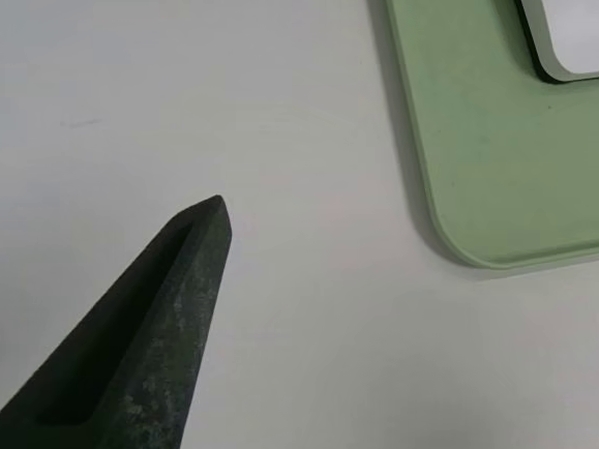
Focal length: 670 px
depth at pixel <449, 365> = 31.3 cm
nearer the camera, pixel <227, 428> or pixel <491, 65> = pixel <227, 428>
measured depth of pixel <335, 275> = 31.2 cm
depth at pixel <243, 9> = 33.4 cm
